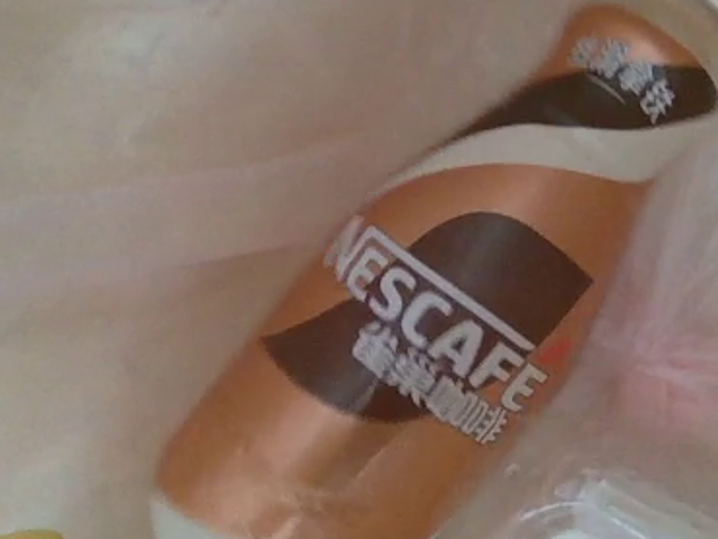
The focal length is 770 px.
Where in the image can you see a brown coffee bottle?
(416, 365)

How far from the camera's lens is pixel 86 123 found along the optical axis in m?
0.257

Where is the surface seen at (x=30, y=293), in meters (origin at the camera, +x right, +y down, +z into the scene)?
(-0.111, 0.008, 0.264)

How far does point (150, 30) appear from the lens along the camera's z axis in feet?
0.795

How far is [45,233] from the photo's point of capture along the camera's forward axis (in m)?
0.262

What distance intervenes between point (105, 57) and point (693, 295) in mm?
197

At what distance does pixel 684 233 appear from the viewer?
0.653 feet

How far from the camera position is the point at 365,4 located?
0.216 meters

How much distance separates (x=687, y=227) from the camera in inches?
7.82

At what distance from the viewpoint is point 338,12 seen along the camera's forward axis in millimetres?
216

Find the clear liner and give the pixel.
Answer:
(68, 111)

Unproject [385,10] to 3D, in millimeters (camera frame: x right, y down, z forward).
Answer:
(8, -73, 216)

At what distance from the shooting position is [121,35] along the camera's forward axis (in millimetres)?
250
